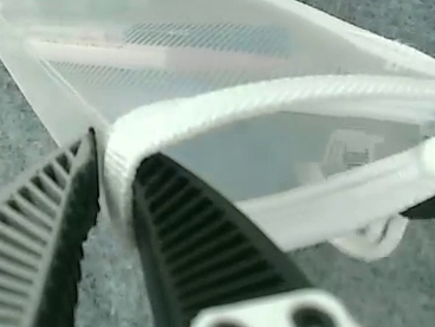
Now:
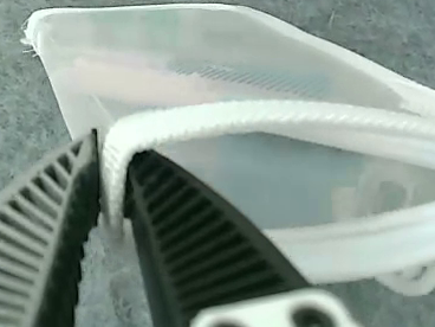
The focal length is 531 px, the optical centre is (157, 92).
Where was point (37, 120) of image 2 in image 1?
out of view
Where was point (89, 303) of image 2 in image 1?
hidden
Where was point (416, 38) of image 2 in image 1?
out of view
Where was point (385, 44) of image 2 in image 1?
out of view
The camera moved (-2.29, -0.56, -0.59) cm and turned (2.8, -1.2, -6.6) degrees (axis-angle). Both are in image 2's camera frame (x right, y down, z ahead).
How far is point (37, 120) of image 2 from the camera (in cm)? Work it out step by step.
Same point in image 1: out of view, so can't triangulate
Depth ≈ 28.5 cm
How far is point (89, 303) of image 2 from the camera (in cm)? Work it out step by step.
Same point in image 1: hidden, so can't triangulate
Depth ≈ 26.4 cm
